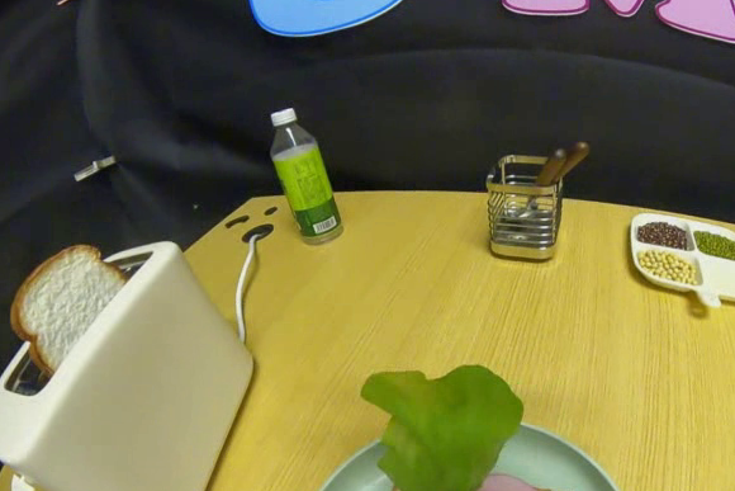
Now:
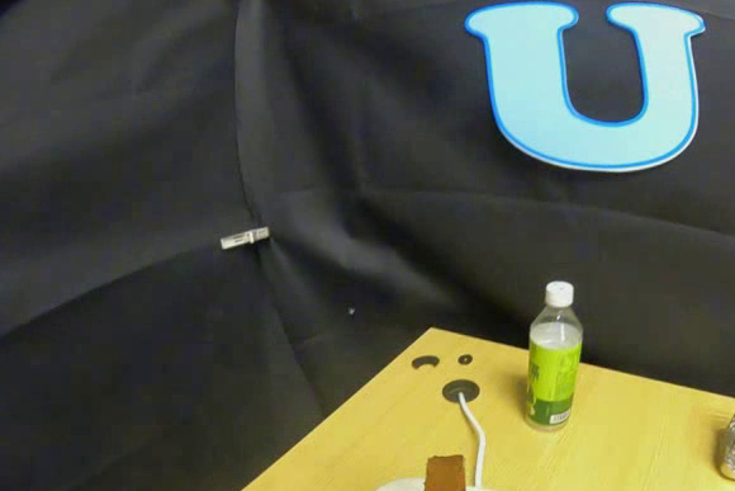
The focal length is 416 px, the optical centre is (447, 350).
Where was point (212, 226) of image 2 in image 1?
[69, 166]
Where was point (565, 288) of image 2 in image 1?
[287, 114]
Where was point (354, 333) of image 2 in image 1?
[200, 227]
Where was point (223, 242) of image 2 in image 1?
[76, 176]
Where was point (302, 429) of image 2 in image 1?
hidden
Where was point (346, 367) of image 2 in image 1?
hidden
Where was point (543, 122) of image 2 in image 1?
[290, 10]
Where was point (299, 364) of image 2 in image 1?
hidden
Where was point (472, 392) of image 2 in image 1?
[266, 232]
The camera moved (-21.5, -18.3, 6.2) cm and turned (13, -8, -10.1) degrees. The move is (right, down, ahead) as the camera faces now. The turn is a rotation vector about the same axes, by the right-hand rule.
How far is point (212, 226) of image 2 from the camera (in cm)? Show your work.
Match in image 1: (69, 166)
Lens distortion: too large to triangulate
Depth ~ 66.5 cm
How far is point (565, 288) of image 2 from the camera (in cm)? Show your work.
Match in image 1: (287, 114)
Lens distortion: too large to triangulate
Depth ~ 44.4 cm
